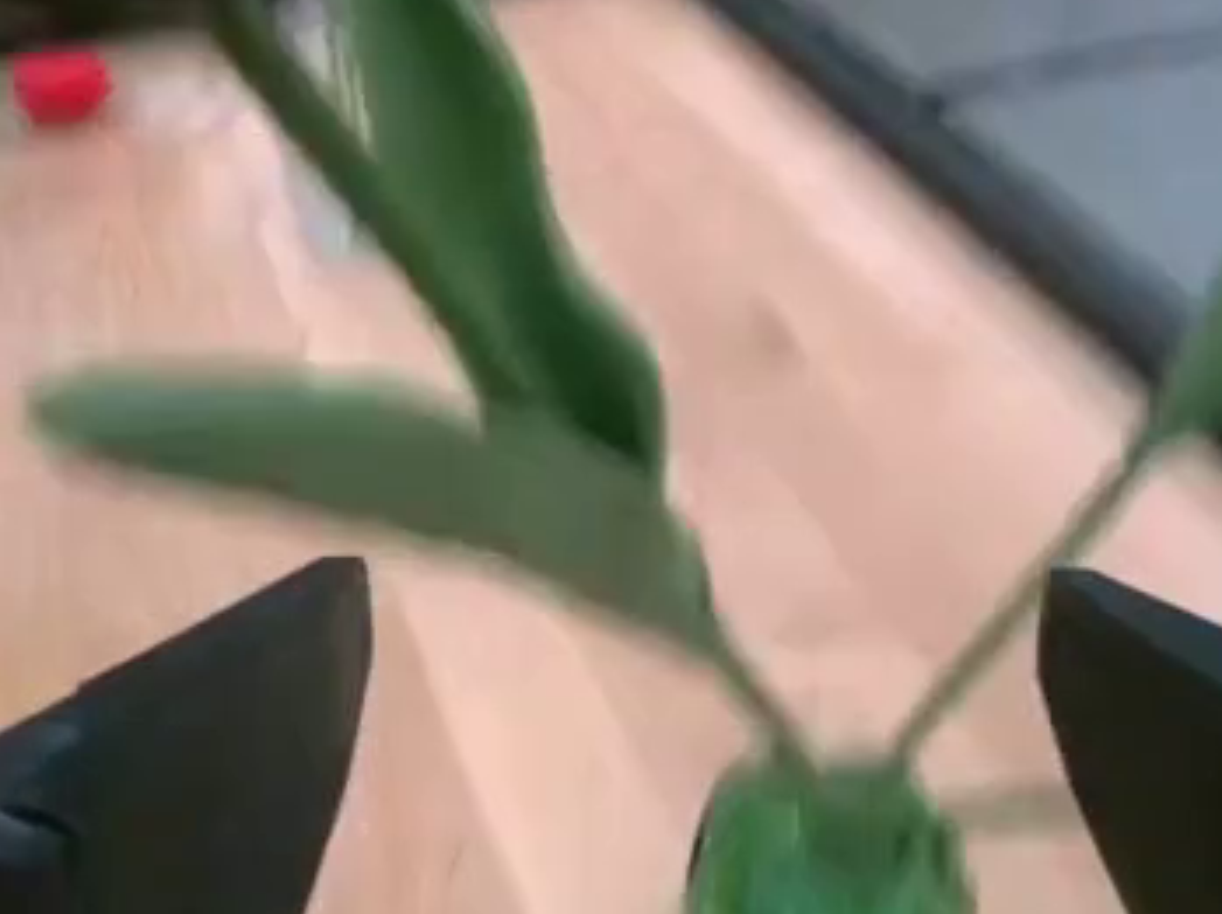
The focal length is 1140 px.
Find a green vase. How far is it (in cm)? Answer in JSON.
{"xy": [831, 905], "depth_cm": 24.4}
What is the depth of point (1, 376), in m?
0.439
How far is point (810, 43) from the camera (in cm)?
63.2
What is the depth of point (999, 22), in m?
2.679
